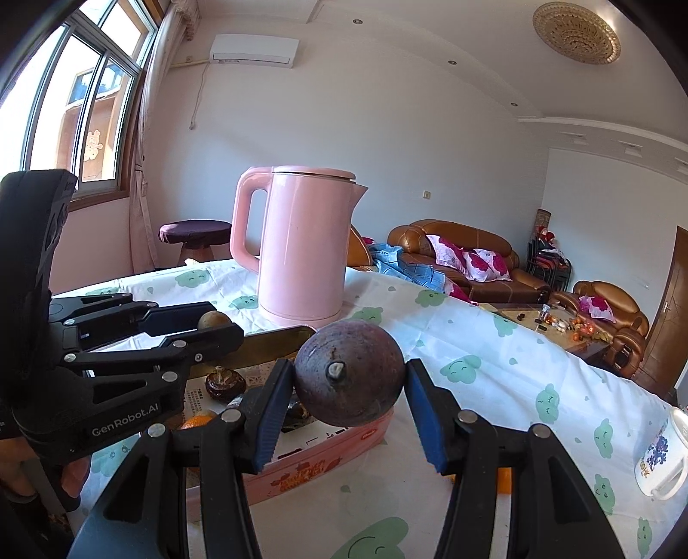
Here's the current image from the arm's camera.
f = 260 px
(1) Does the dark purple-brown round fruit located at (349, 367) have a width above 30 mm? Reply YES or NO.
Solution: YES
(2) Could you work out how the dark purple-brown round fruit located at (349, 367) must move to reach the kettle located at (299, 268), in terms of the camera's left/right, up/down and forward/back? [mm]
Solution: left: 66 mm, up: 65 mm, forward: 262 mm
